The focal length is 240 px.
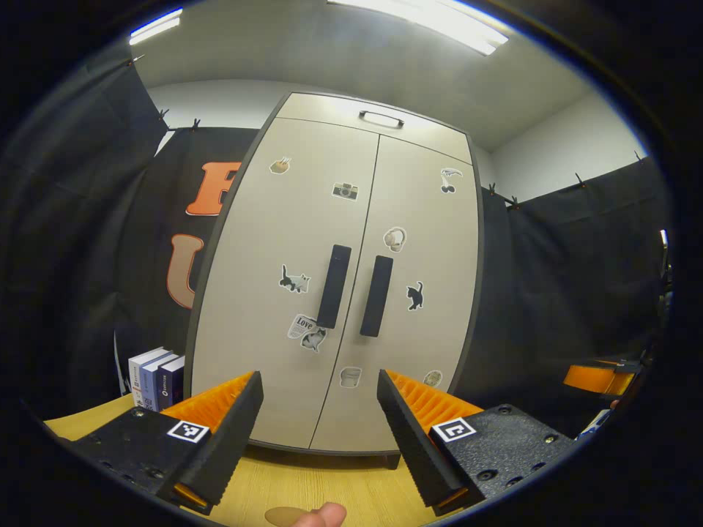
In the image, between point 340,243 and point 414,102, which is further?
point 414,102

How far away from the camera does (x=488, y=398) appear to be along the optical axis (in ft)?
2.593

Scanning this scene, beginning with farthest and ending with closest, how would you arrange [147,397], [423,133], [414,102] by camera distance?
1. [414,102]
2. [423,133]
3. [147,397]

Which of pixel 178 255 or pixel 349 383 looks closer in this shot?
pixel 349 383

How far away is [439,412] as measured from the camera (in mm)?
83

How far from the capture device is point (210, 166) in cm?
77.1

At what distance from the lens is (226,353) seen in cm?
32.8

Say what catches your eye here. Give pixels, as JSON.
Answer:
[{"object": "wooden worktop", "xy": [309, 490]}]

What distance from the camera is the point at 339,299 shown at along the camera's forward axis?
0.342 metres

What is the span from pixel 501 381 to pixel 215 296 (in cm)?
125.0

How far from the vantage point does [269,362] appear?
0.341 m

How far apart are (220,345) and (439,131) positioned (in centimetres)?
73.2

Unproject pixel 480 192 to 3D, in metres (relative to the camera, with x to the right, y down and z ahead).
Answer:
(0.307, -0.187, 0.465)

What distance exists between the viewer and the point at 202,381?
0.309 metres

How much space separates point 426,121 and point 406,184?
278mm

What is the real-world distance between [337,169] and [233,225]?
0.227 meters

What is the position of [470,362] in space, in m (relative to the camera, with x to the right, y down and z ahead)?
(0.509, 0.455, 0.802)

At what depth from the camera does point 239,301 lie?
0.343m
